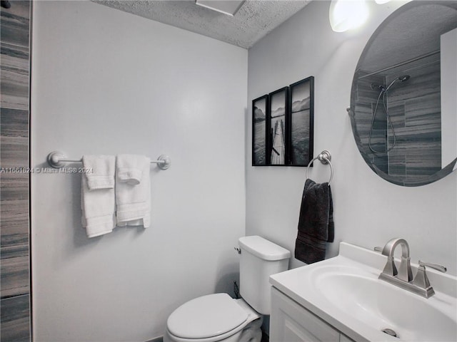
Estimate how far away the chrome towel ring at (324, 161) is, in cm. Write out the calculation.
Opposite edges: (328, 150), (328, 184)
Real size ≈ 18.3 cm
Size in the image = 184 − 150 = 34 px
Focal length ≈ 230 px
Distance from the camera = focal length × real size / size in the image = 230 × 18.3 / 34 = 123.8 cm
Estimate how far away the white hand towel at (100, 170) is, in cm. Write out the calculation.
Opposite edges: (98, 155), (98, 189)
Real size ≈ 20.3 cm
Size in the image = 189 − 155 = 34 px
Distance from the camera = focal length × real size / size in the image = 230 × 20.3 / 34 = 137.3 cm
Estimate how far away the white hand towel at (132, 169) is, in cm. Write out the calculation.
Opposite edges: (116, 169), (149, 169)
Real size ≈ 20.6 cm
Size in the image = 149 − 116 = 33 px
Distance from the camera = focal length × real size / size in the image = 230 × 20.6 / 33 = 143.6 cm
